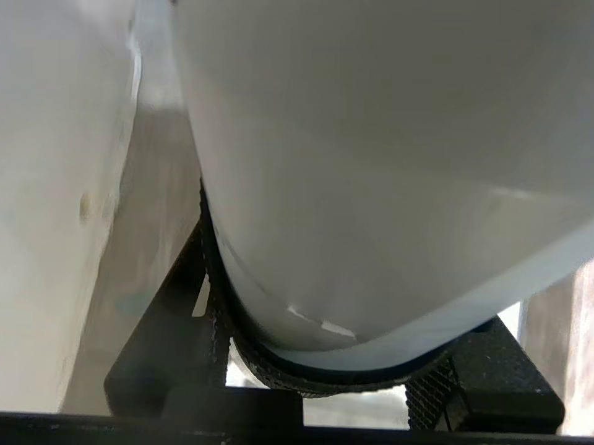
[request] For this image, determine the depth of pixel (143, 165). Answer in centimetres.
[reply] 30.5 cm
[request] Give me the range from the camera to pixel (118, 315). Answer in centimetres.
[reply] 29.6 cm
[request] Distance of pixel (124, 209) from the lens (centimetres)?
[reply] 30.0 cm
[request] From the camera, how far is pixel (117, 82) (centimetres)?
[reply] 29.5 cm
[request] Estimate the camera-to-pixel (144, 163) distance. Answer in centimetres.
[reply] 30.6 cm
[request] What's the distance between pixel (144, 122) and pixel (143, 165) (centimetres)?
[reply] 3.5 cm
